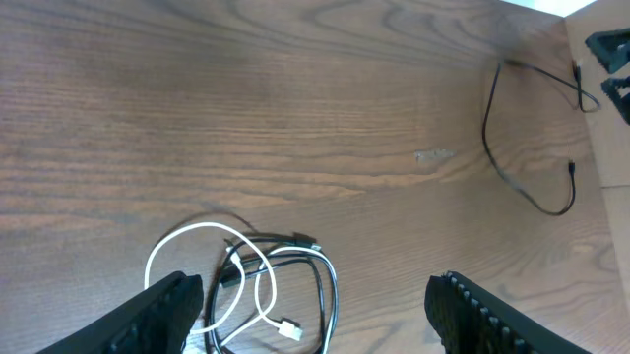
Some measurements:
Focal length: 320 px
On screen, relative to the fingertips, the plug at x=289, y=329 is lower.
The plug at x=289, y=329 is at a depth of 36.0 centimeters.
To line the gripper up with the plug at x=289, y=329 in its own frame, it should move 3.1 centimeters left and 24.1 centimeters down.
